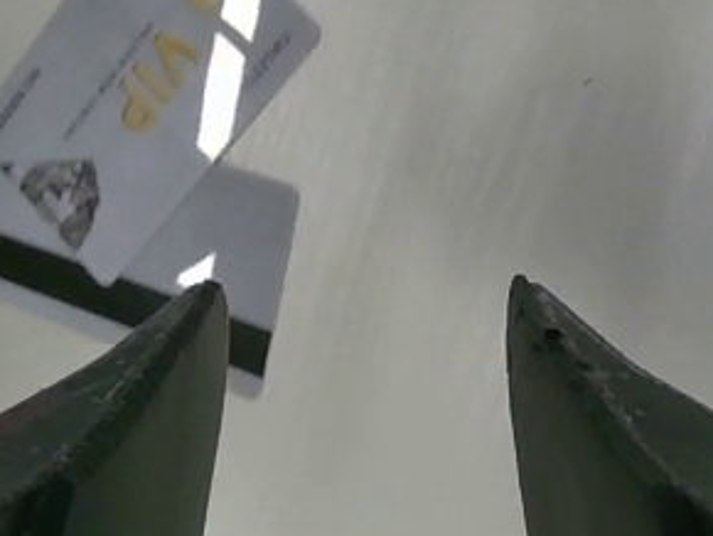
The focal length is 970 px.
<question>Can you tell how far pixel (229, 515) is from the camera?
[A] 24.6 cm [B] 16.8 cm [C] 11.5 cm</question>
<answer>A</answer>
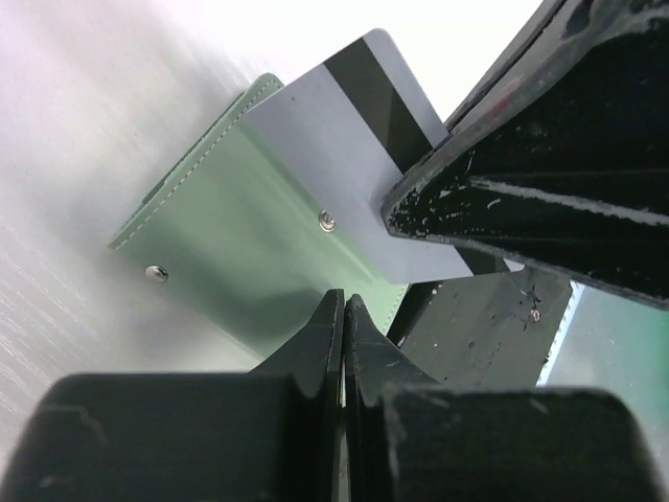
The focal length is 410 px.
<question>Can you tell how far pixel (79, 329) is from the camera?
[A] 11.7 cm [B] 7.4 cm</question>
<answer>A</answer>
